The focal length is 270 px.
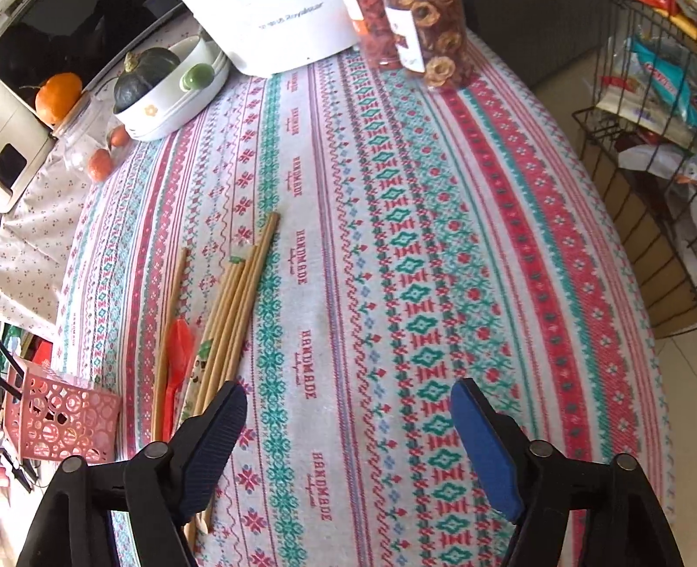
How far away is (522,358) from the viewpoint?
14.3 centimetres

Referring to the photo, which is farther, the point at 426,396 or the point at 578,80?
the point at 578,80

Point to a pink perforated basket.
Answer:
[61, 419]

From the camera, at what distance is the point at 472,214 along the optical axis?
7.06 inches

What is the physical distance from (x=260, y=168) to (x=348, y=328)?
16.2 centimetres

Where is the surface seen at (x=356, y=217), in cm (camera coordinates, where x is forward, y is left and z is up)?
(20.4, -0.5, 4.9)

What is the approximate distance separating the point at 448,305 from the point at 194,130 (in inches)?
13.82

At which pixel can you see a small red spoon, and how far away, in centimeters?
[177, 353], 20.7 centimeters

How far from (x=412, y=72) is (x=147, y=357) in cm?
32.4

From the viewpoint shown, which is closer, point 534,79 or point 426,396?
point 426,396

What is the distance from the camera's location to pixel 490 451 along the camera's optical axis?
0.250ft

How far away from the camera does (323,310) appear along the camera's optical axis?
7.45 inches

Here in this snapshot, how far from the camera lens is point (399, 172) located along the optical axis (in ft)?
0.679

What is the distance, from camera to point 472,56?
0.228m

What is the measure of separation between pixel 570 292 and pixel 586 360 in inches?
1.49

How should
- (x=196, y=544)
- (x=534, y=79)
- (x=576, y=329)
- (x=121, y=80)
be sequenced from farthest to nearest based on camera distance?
(x=534, y=79) > (x=121, y=80) > (x=196, y=544) > (x=576, y=329)

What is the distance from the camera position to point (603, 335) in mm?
128

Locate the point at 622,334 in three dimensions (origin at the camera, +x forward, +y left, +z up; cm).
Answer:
(12.3, -14.6, -2.3)

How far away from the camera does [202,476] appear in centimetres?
7.0
